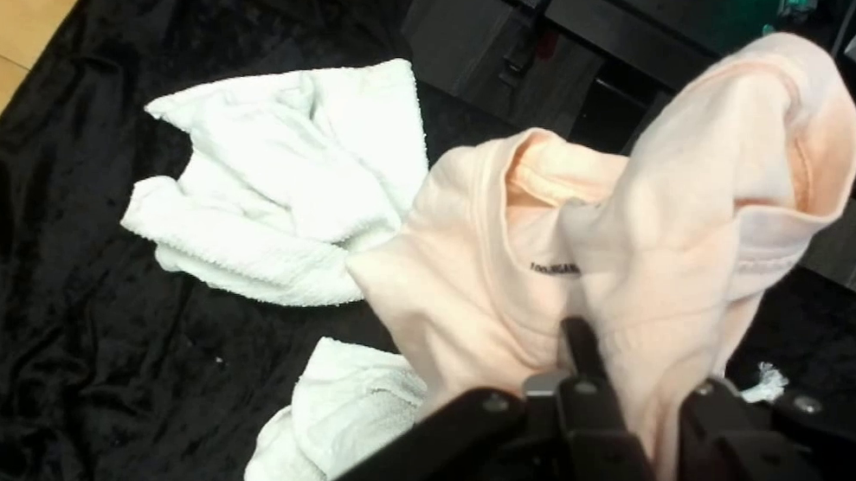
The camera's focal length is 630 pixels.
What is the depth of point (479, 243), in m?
0.18
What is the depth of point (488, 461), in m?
0.11
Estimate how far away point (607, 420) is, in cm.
11.4
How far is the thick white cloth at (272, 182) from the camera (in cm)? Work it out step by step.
Actual size ≈ 19.1 cm
Endpoints: (260, 76), (287, 304)
Apparent size = √((287 - 260)² + (304 - 76)²) = 230 px
Depth = focal length × actual size / apparent size = 630 × 19.1 / 230 = 52.3 cm
